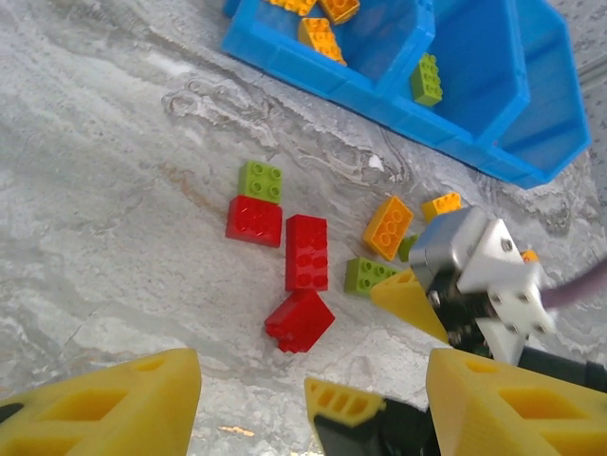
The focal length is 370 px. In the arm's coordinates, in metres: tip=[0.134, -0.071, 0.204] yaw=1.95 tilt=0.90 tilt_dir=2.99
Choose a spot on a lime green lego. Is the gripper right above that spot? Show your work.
Lime green lego: at (260, 180)
Going straight down, the gripper lands at: (160, 352)
Offset right in the image ≈ 0.060 m
Offset up in the image ≈ 0.134 m
Image right, in the arm's axes = (cos(yaw), sin(yaw)) = (cos(1.95), sin(1.95)) = (-0.370, 0.929)
Image up, in the arm's axes = (-sin(yaw), cos(yaw)) = (-0.929, -0.370)
Move = offset right · image right + offset up · image up = 0.060 · (-0.370, 0.929) + 0.134 · (-0.929, -0.370) = (-0.147, 0.006) m
Target = tip + move = (0.134, -0.071) + (-0.147, 0.006) = (-0.013, -0.065) m
Length of the move = √((-0.147)² + 0.006²) = 0.147 m
Lined up (within 0.02 m)? 0.147 ≥ 0.02, so no
